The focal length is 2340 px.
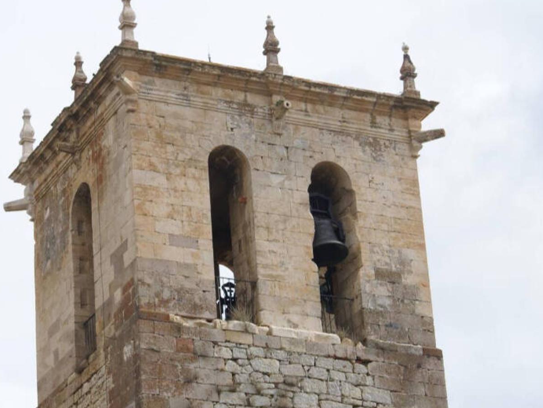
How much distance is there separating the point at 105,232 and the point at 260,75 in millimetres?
2863

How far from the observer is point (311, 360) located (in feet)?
93.6

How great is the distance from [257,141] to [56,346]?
3.81m

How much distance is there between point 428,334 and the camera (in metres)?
29.7

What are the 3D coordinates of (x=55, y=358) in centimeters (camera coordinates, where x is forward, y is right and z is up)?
(3043, -281, -201)

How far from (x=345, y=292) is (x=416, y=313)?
3.11ft

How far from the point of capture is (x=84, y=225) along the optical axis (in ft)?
100

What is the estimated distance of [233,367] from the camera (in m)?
28.0

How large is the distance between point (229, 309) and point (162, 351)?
1504 mm

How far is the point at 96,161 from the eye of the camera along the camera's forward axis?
97.7 ft

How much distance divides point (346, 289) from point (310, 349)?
152 cm

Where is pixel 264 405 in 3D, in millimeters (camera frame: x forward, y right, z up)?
(27913, -90, -2397)

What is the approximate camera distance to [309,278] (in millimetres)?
29088

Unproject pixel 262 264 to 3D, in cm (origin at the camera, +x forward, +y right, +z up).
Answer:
(2886, -11, -75)

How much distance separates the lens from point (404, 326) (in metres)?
29.6

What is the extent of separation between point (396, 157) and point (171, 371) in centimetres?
492

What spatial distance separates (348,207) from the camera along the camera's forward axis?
30123mm

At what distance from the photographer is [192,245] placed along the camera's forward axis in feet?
93.6
